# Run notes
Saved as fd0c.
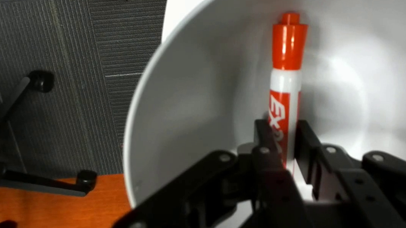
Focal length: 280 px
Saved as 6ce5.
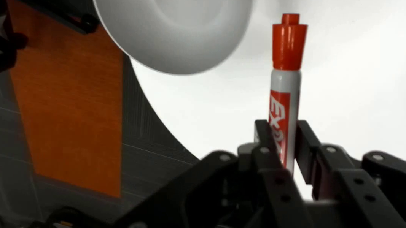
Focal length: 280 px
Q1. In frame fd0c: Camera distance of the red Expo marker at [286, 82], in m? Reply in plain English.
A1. Around 0.15 meters.

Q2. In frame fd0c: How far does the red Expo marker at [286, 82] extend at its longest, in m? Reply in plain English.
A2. 0.07 meters or so.

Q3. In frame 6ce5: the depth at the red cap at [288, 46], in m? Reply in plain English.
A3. Somewhere near 0.14 meters.

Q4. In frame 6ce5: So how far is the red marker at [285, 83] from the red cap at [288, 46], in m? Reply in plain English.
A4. Best guess: 0.02 meters.

